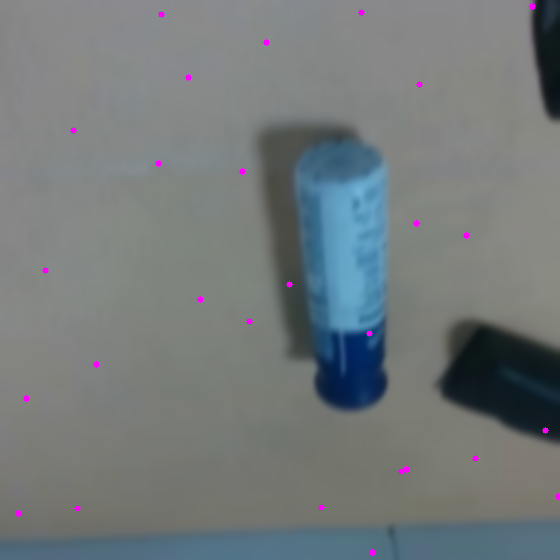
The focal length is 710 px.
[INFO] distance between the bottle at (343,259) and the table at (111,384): 9.8 inches
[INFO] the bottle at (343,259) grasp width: 1.9 inches
